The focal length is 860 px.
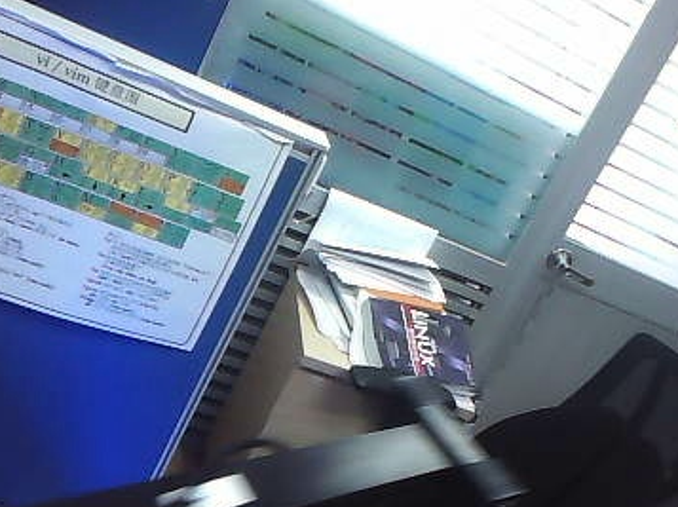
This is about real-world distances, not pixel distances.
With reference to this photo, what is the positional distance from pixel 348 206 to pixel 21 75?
1226 mm

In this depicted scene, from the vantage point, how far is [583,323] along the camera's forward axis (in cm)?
198.9

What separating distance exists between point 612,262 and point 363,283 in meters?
0.63

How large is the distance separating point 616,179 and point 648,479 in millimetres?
746

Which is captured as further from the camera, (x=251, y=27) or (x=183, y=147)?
(x=251, y=27)

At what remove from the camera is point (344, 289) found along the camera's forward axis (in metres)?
1.72

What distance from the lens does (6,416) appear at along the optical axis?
0.72 meters

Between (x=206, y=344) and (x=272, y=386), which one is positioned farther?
(x=272, y=386)

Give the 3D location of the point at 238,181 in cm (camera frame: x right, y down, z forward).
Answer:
(-7.5, -5.5, 67.0)

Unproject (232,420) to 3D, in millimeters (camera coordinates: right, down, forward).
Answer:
(-206, 329, 1766)

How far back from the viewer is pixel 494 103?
5.927 feet

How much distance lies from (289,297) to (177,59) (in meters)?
0.50

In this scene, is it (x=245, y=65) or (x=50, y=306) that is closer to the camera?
(x=50, y=306)

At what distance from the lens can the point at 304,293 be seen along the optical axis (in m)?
1.70

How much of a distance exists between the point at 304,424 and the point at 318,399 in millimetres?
55

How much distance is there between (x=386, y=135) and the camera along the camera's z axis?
1.82 metres

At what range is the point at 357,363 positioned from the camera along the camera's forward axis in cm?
156.7

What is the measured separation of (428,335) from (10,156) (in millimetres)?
1137

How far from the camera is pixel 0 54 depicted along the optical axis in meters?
0.61

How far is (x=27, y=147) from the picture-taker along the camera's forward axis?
63.6 cm

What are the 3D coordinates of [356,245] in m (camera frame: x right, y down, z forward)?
(0.036, -0.016, 1.831)
